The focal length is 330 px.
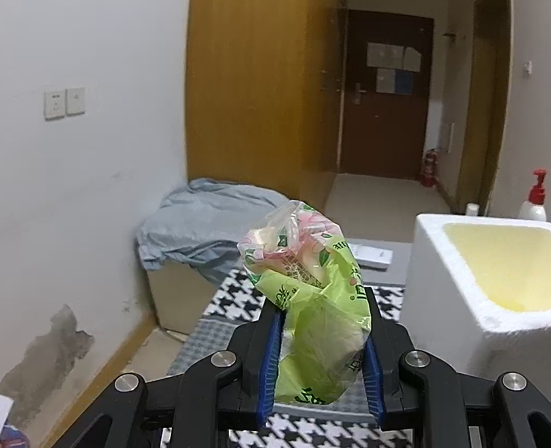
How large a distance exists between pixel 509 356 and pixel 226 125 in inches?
58.51

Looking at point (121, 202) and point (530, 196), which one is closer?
point (530, 196)

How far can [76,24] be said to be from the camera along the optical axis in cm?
72.3

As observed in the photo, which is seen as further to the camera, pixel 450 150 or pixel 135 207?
pixel 450 150

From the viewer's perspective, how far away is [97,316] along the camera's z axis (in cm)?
104.4

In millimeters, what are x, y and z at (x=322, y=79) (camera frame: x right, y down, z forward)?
(274, -893, 1862)

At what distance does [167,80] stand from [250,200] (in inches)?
25.96

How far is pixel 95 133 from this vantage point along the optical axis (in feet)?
3.105

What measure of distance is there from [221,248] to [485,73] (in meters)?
2.549

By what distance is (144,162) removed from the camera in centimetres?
125.2

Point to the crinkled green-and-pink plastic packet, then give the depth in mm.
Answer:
(310,304), 93 mm

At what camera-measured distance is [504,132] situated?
1.687 metres

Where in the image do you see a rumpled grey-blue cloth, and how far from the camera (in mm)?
(206,226), 1235 mm

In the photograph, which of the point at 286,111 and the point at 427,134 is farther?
the point at 427,134

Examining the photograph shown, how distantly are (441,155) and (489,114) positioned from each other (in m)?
1.110

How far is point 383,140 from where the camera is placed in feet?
12.017

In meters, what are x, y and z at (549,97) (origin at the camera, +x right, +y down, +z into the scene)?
(1.374, -0.650, 1.121)

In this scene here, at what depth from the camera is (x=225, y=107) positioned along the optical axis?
1.441 m

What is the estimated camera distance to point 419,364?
72mm
